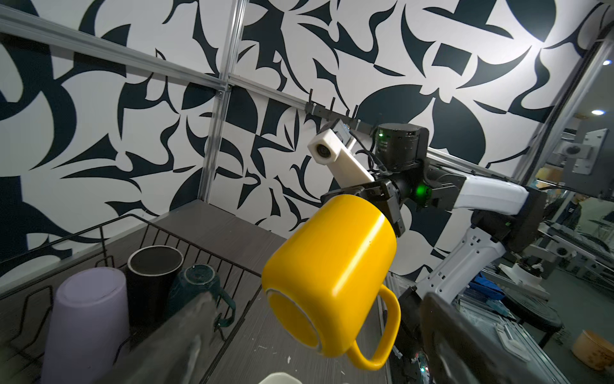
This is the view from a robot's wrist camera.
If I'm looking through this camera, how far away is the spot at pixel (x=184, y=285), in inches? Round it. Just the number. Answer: 13
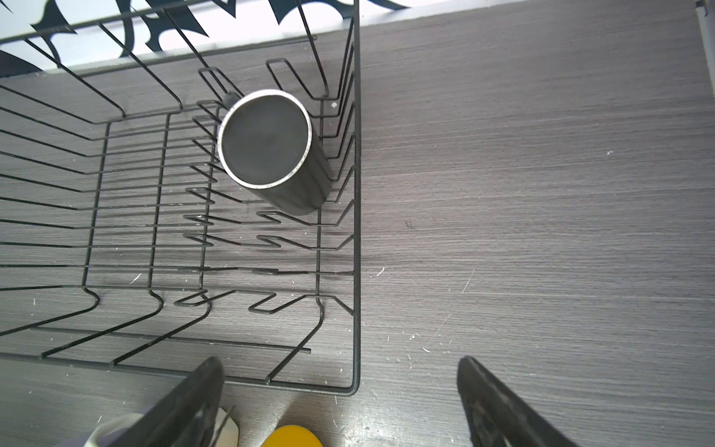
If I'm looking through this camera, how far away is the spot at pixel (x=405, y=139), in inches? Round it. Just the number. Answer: 12
